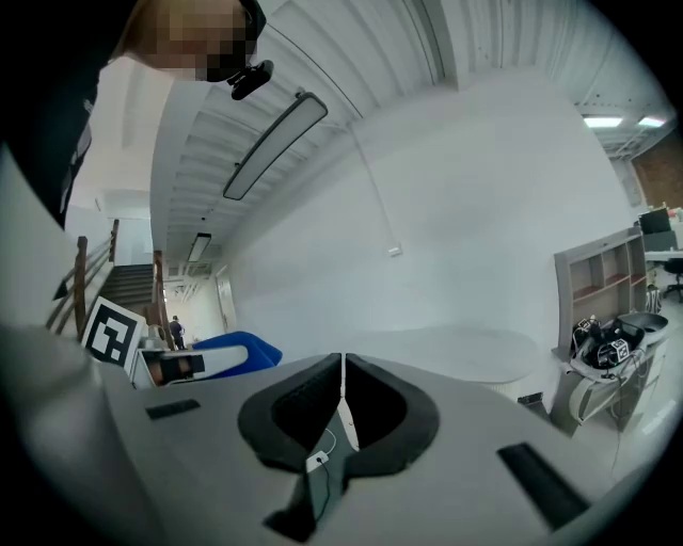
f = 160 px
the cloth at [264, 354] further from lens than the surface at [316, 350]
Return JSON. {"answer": false}
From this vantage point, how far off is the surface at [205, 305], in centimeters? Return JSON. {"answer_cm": 410.2}
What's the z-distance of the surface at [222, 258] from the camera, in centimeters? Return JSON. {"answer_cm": 292.8}
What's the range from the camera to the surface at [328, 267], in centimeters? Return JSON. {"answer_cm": 141.1}
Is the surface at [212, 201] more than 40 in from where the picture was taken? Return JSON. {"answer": true}
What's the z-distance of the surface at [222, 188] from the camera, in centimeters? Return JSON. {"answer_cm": 151.7}
